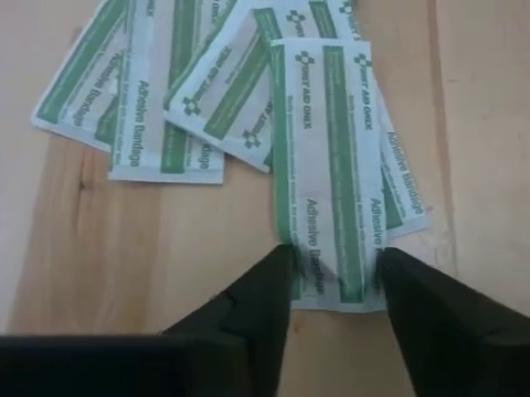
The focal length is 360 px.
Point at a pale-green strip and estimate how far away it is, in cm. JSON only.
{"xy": [346, 202], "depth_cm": 10.1}
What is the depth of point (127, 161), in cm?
10.0
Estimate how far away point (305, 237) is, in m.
0.099
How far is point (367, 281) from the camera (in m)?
0.098
